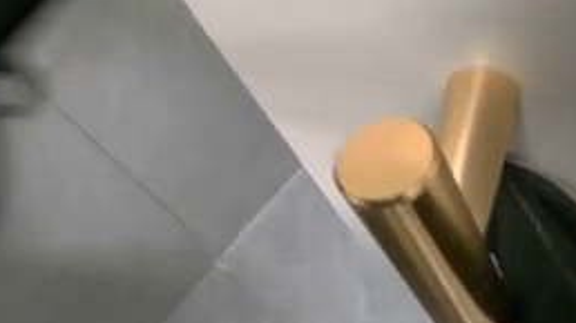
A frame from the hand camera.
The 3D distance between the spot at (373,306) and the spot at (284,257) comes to 138 mm.
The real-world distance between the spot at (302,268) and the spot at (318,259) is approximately 23 mm.
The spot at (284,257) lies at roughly 949 mm from the camera.
